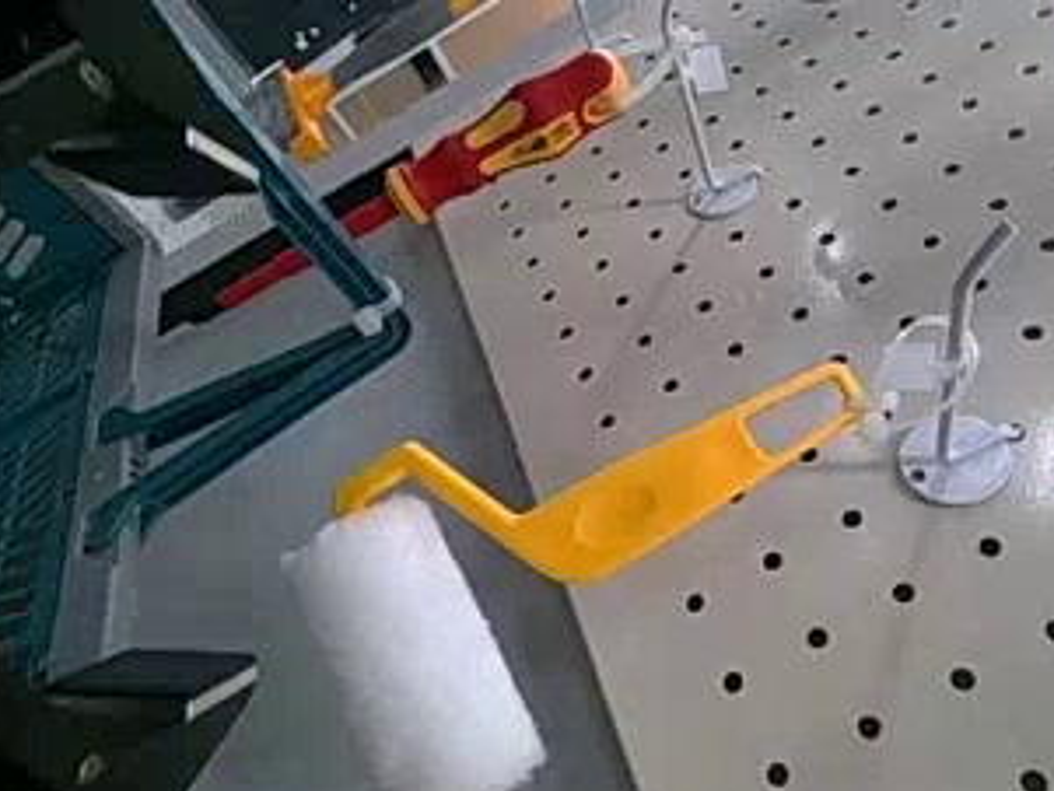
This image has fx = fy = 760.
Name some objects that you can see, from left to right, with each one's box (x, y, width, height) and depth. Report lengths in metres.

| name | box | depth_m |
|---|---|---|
| yellow paint roller | [336, 364, 525, 217] | 0.191 |
| white metal pegboard hook | [662, 0, 101, 217] | 0.352 |
| white metal pegboard hook | [896, 220, 126, 284] | 0.240 |

